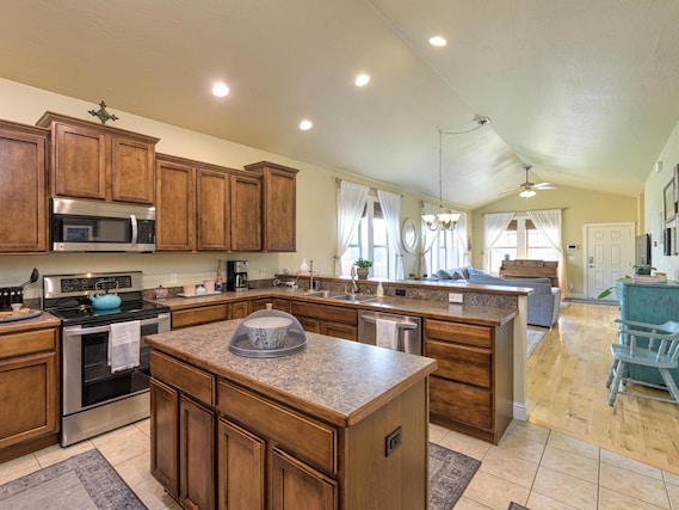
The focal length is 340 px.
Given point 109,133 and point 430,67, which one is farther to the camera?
point 430,67

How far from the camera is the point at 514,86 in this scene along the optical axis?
340cm

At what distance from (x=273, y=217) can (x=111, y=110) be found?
1.97 metres

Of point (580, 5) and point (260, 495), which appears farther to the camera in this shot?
point (580, 5)

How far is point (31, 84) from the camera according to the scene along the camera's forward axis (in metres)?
2.73

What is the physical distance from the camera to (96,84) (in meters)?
2.88

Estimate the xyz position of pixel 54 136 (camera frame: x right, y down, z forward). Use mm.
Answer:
(-2179, -900, 2518)

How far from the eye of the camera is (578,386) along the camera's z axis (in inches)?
143

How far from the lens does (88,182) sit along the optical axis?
270 centimetres

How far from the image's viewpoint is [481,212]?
11353 millimetres

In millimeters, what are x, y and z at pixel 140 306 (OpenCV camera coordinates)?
(-1832, 472, 3060)

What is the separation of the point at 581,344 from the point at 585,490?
373 cm

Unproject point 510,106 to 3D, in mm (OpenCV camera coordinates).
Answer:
(1941, -1690, 3994)

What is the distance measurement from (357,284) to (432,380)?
1.48 metres

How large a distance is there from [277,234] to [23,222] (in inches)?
96.5

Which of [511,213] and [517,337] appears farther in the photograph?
[511,213]

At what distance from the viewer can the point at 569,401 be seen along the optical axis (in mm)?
3256

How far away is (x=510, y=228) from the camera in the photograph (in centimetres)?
1094

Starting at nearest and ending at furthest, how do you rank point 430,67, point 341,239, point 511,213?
point 430,67
point 341,239
point 511,213

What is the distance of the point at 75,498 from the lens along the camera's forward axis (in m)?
1.91

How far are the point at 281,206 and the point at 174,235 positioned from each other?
4.62 feet

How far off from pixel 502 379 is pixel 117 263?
357cm

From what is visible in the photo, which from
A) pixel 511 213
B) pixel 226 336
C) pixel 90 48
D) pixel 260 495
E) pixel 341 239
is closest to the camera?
pixel 260 495
